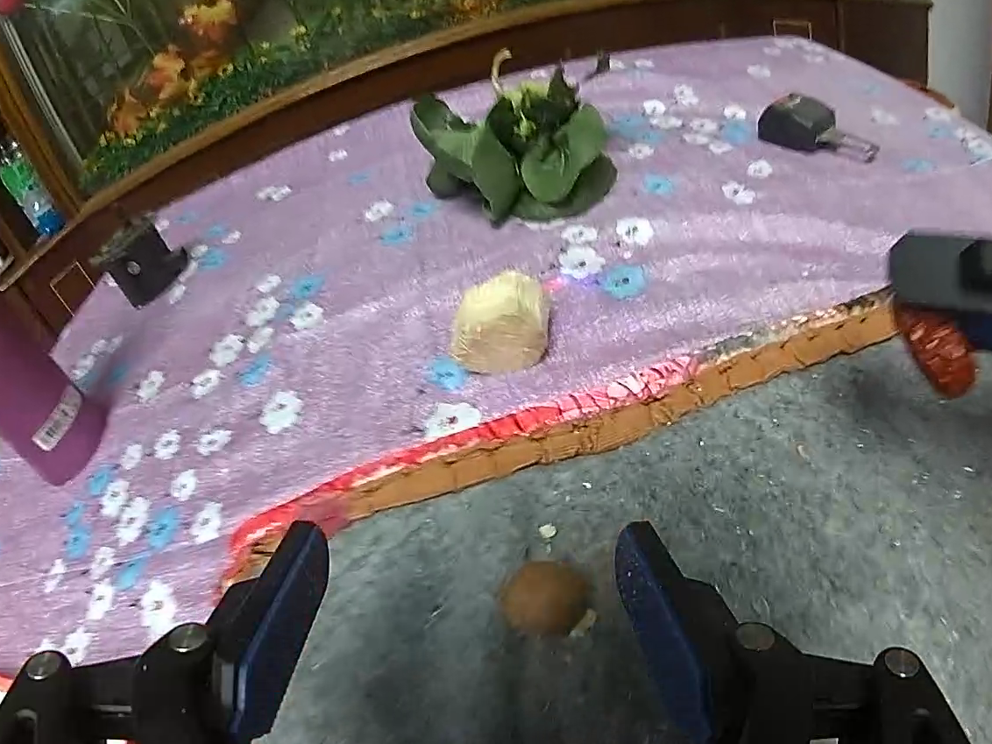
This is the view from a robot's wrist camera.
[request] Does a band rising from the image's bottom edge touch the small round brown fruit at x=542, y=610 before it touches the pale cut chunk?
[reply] yes
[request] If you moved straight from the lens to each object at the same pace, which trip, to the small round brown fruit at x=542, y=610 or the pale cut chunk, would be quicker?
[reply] the small round brown fruit
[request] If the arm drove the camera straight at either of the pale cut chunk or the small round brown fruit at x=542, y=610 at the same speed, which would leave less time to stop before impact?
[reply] the small round brown fruit
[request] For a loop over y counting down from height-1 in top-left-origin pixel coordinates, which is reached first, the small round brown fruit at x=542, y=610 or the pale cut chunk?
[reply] the small round brown fruit
